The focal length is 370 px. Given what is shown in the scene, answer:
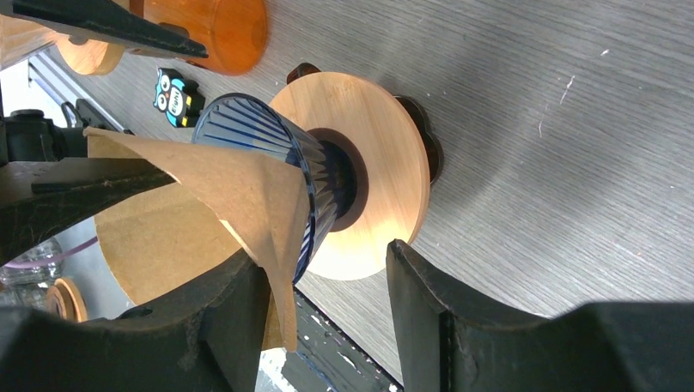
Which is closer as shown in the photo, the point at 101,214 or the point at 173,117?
the point at 101,214

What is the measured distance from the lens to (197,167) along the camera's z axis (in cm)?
12.2

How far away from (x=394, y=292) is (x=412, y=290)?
3.0 centimetres

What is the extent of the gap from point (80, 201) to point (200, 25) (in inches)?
8.42

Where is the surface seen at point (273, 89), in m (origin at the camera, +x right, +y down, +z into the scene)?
(-0.069, -0.100, 0.349)

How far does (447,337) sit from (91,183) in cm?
13.5

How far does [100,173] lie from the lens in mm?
143

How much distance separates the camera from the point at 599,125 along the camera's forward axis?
21.7 cm

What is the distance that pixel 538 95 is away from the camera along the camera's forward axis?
0.230 meters

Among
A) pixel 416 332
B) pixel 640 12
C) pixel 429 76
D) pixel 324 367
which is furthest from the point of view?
pixel 324 367

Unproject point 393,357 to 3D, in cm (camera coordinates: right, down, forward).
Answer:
(4.1, 14.3, 32.8)

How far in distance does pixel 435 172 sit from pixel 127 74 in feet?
1.459

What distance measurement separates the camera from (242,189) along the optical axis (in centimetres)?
12.3

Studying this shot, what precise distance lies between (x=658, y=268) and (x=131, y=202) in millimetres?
283

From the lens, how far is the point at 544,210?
0.240 metres

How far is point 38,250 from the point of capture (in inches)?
27.74

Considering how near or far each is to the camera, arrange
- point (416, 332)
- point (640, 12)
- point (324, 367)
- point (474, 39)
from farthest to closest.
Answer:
point (324, 367) > point (474, 39) > point (640, 12) > point (416, 332)

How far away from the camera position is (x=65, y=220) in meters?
0.128

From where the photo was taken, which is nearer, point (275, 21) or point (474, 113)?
point (474, 113)

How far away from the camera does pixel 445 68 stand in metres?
0.258

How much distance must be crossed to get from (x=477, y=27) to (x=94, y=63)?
0.845ft

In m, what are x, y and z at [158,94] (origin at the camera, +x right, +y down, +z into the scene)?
(-0.219, -0.118, 0.424)

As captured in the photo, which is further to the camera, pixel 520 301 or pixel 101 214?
pixel 520 301
